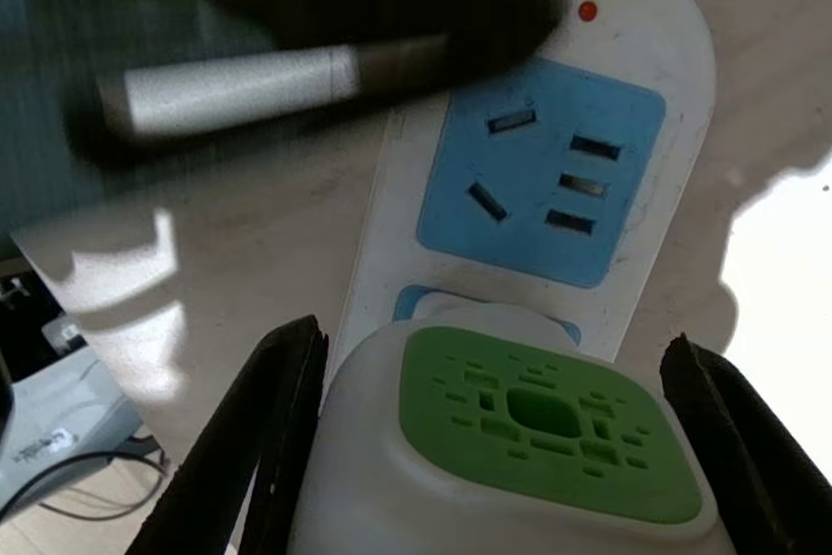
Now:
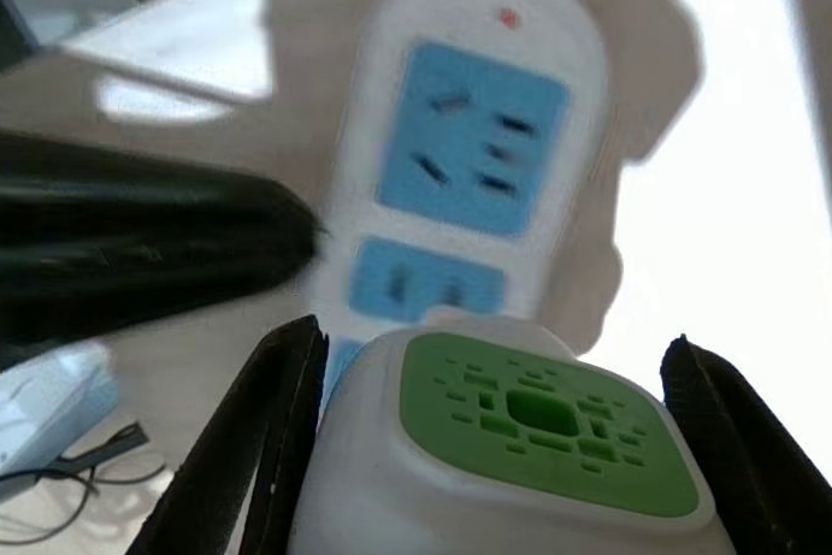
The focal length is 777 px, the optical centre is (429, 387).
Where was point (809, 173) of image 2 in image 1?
out of view
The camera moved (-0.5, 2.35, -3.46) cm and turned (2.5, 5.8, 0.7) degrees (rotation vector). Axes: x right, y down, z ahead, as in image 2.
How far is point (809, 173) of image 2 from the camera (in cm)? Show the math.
Same point in image 1: out of view, so can't triangulate
Estimated depth: about 18.9 cm
